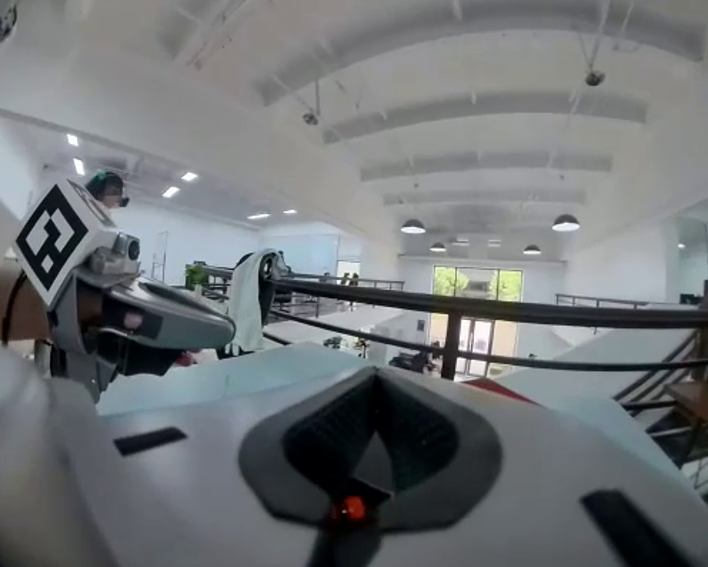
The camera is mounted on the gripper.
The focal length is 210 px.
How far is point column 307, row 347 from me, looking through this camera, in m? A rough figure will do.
1.02 m
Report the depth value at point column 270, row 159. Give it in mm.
3522 mm
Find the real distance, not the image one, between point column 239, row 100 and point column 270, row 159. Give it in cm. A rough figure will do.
117 cm
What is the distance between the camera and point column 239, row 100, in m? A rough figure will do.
2.48 m
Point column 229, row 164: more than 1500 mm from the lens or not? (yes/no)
yes
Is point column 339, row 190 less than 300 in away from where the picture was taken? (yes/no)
yes
